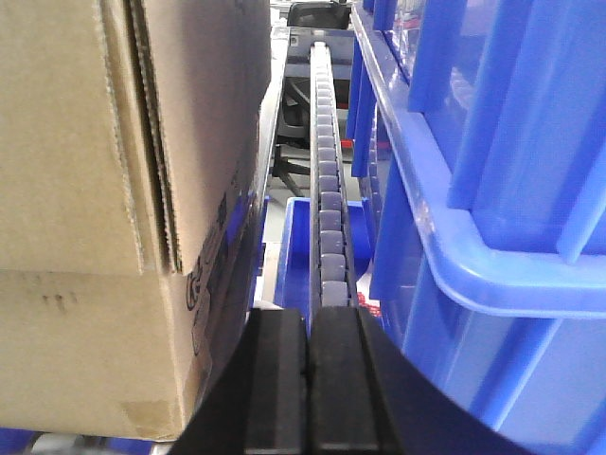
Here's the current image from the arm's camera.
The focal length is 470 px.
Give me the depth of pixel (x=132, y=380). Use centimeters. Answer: 23.5 centimeters
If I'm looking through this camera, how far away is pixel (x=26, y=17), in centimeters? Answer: 12.4 centimeters
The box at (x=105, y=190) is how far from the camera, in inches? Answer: 6.1 inches
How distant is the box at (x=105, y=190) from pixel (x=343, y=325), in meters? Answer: 0.097 meters
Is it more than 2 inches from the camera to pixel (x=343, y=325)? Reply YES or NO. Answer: YES
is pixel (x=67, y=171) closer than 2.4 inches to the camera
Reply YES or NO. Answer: NO
